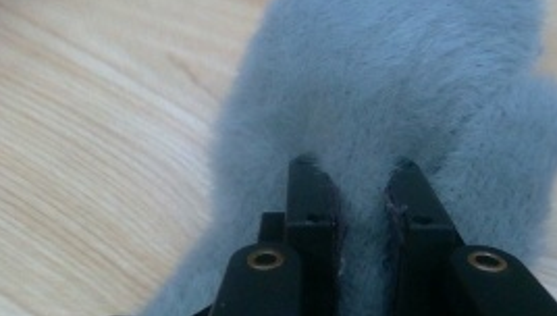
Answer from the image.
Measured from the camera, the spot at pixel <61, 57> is 18.3 cm away.
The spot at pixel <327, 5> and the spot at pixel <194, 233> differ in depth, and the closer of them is the spot at pixel <327, 5>.
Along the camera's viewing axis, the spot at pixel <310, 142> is 10.2 cm out.
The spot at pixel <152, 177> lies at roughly 15.3 cm from the camera.
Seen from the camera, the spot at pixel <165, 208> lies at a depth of 14.7 cm.
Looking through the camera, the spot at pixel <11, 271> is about 14.1 cm away.
